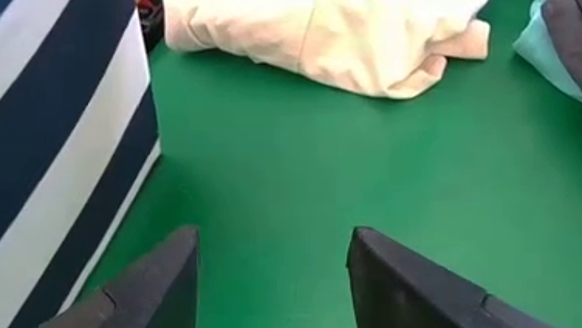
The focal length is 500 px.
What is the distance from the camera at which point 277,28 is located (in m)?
0.444

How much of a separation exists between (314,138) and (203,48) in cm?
19.0

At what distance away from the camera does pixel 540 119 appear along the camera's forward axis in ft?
1.293

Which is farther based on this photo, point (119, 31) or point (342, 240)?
point (342, 240)

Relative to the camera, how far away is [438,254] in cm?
33.9

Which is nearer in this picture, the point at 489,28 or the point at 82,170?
the point at 82,170

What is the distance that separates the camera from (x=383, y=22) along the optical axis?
1.359 feet

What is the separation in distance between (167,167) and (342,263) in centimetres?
18.1

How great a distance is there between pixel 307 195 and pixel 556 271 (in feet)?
0.540

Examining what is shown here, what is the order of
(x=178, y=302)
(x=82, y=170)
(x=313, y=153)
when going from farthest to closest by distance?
(x=313, y=153) > (x=82, y=170) > (x=178, y=302)

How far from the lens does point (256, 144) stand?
0.434 meters

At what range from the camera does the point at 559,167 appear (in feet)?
1.196

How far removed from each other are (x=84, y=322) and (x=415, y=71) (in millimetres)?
400

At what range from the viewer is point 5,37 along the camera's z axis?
18.2 cm

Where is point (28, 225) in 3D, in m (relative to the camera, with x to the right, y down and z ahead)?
(-0.131, 0.031, 0.234)

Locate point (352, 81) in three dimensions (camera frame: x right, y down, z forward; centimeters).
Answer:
(5.0, -7.1, 44.3)

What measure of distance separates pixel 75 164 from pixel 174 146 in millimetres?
191

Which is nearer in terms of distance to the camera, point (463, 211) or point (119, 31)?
point (119, 31)

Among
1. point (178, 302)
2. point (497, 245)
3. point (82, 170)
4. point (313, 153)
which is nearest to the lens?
point (178, 302)

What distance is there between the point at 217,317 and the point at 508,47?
326mm

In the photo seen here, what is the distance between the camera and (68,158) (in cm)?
25.4

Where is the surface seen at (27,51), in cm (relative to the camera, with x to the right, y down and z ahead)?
(-11.1, -4.7, 19.6)

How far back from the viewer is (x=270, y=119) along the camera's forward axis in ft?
1.478
